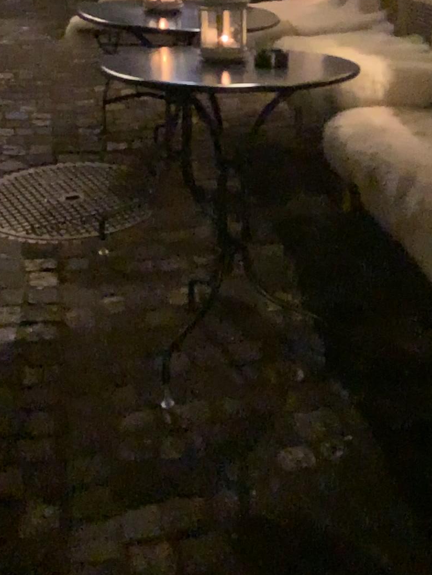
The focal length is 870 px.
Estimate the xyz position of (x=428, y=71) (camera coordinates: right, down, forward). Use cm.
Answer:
(61, -62, 244)

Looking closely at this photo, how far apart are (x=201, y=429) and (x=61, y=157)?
1.91 meters

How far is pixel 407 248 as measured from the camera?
1862 millimetres

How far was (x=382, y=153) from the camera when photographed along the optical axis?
2.02 meters

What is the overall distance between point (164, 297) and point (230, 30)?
884mm

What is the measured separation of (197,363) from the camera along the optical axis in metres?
2.25

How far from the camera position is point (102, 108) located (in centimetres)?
413

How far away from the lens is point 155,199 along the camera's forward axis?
3243 mm

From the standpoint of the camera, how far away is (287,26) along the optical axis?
3.22 m

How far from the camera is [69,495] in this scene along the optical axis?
1.86m

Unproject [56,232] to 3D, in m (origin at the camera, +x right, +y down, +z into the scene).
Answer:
(-0.54, -0.19, 3.00)

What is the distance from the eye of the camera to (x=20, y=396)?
2161mm

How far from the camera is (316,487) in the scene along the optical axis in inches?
71.8

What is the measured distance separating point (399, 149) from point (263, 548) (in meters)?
0.97

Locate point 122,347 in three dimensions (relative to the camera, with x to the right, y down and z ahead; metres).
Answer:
(-0.25, 0.16, 2.35)
